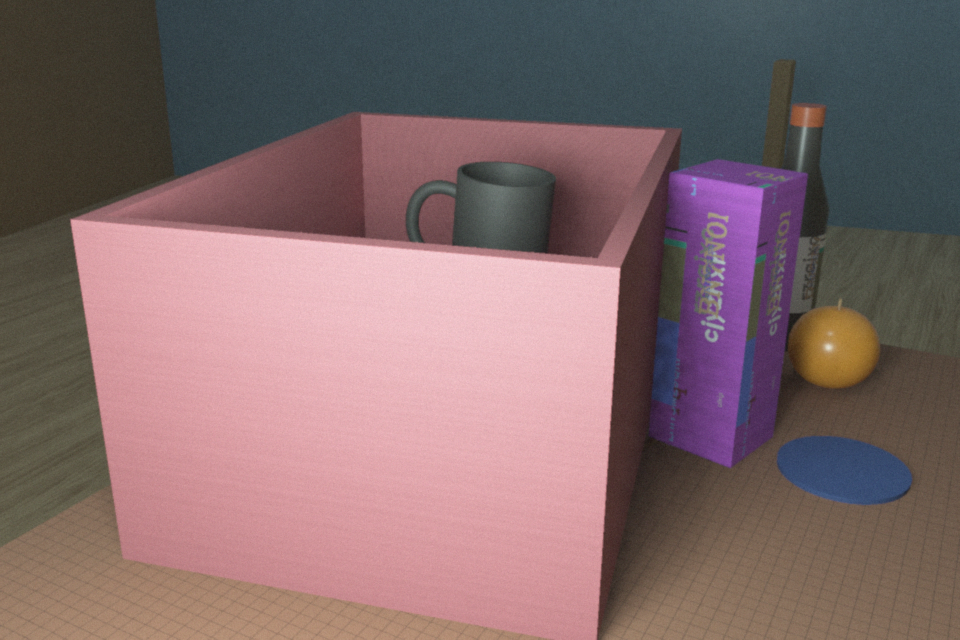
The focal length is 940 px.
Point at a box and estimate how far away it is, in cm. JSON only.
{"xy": [724, 306], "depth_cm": 67.1}
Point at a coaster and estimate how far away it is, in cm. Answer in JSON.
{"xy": [844, 470], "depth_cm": 69.6}
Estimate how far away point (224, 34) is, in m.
4.643
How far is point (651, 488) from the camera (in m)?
0.678
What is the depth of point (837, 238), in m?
3.958
